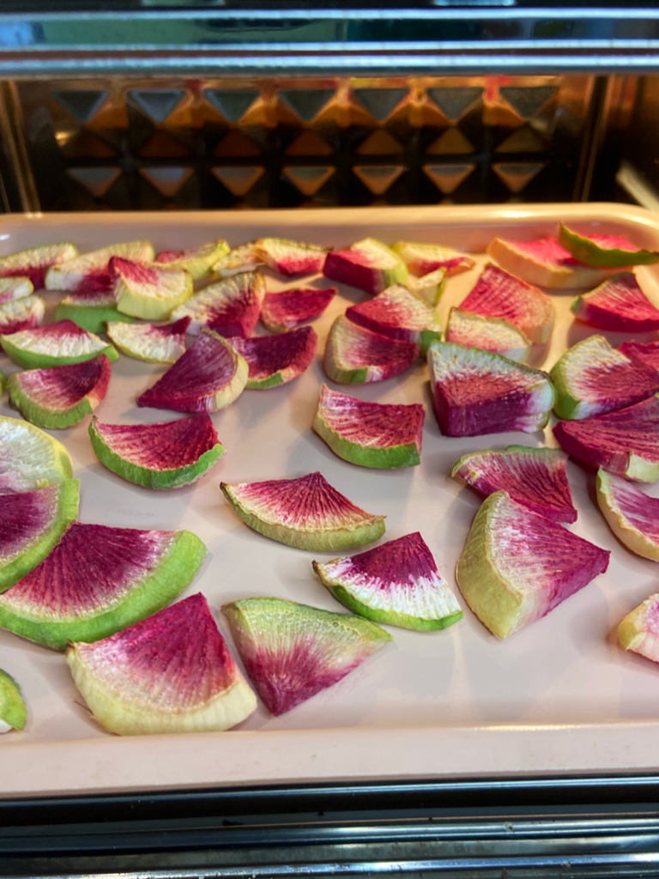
Query: Please tell me the depth of the watermelon radish slice located at (163, 675) as seen from the camera.
(1) 52cm
(2) 32cm
Result: 2
Query: Range to the surface at (69, 687)?
(1) 33cm
(2) 50cm
(3) 75cm
Result: 1
Query: Need depth of the surface at (251, 533) from the camera.
(1) 60cm
(2) 38cm
(3) 24cm
Result: 2
Query: The surface at (487, 421) to the watermelon radish slice located at (163, 675), how far?
(1) 32cm
(2) 67cm
(3) 16cm
(4) 8cm
Result: 3
Query: Tell me how far into the scene the surface at (468, 439) sits, measured from the camera.
(1) 73cm
(2) 42cm
Result: 2
Query: Kindly provide the distance between the surface at (468, 439) and the surface at (69, 687).
(1) 11cm
(2) 17cm
Result: 2
